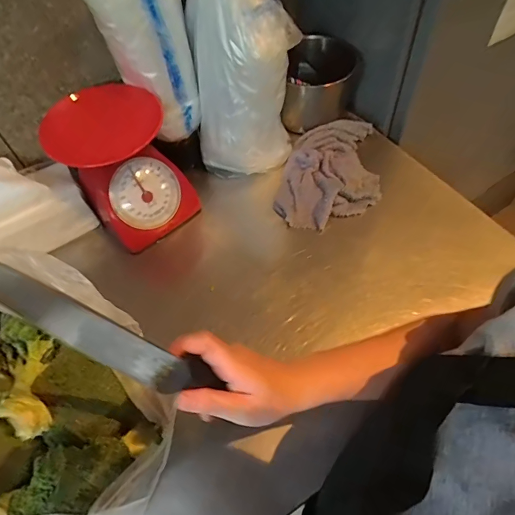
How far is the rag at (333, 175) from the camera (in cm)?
65.4
